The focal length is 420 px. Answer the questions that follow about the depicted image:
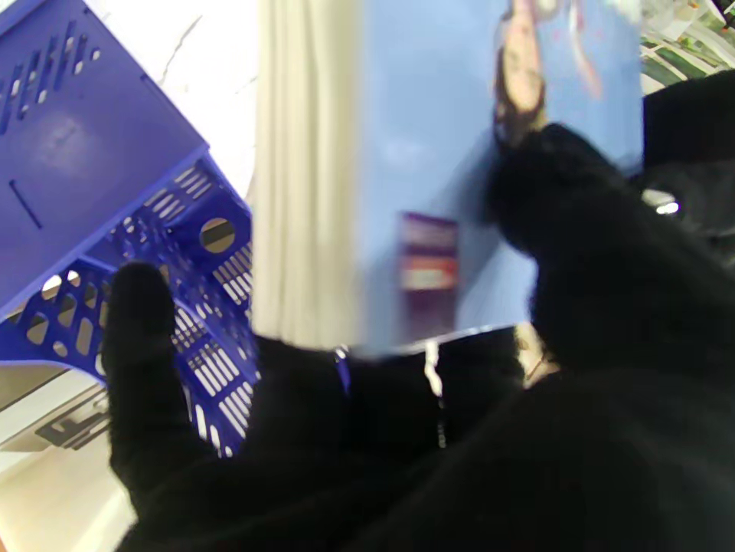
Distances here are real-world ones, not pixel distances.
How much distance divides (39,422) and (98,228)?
439 mm

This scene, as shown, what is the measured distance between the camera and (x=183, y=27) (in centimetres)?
26.9

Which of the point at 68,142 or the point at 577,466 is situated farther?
the point at 68,142

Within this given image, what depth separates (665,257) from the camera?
0.224 feet

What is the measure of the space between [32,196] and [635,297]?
21.3cm

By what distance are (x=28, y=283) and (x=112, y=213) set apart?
0.044 meters

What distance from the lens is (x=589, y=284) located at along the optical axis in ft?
0.234

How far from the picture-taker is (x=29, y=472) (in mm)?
437

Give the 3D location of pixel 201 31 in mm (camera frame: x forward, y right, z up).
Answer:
(283, -117, 172)

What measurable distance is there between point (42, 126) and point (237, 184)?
29.8cm

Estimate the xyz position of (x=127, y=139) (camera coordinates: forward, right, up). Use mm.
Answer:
(174, -106, 60)

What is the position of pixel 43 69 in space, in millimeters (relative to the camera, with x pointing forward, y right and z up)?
(179, -151, 97)

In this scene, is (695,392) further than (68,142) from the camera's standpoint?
No

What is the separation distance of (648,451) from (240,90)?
0.385m

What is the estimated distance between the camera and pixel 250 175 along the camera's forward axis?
0.473 meters

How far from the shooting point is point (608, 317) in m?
0.067

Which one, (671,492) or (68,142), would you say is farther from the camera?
(68,142)

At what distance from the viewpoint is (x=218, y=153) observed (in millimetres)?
398

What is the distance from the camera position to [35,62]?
0.592ft

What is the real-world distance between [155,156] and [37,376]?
44.8cm

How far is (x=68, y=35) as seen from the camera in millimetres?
184
